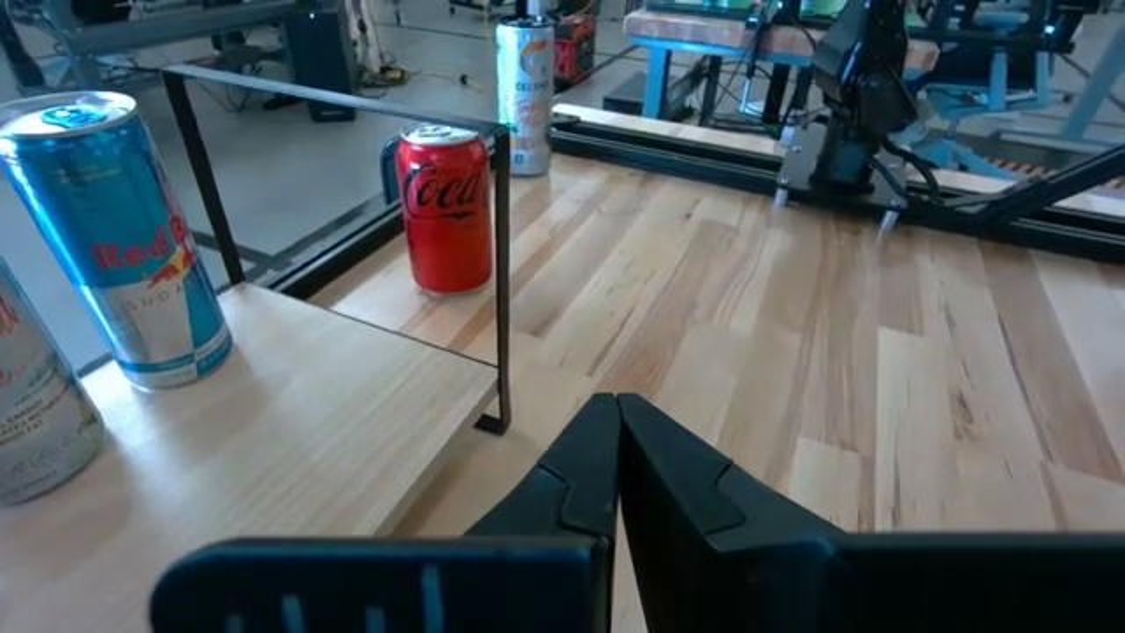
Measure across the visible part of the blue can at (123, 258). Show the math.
Actual span ~ 14.0 cm
Edge pixels: (53, 95), (177, 384)
Apparent span = sqrt((177 - 53)**2 + (384 - 95)**2) = 314 px
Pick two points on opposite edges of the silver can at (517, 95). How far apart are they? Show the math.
Actual span ~ 5.5 cm
Edge pixels: (498, 96), (552, 95)
Apparent span = sqrt((552 - 498)**2 + (96 - 95)**2) = 54 px
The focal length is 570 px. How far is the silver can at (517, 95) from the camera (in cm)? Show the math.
Depth = focal length * actual span / apparent span = 570 * 5.5 / 54 = 58.1 cm
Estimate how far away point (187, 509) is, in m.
0.239
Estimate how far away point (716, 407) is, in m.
0.363
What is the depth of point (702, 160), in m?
0.651
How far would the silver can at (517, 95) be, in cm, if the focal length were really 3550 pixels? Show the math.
Depth = focal length * actual span / apparent span = 3550 * 5.5 / 54 = 361.6 cm
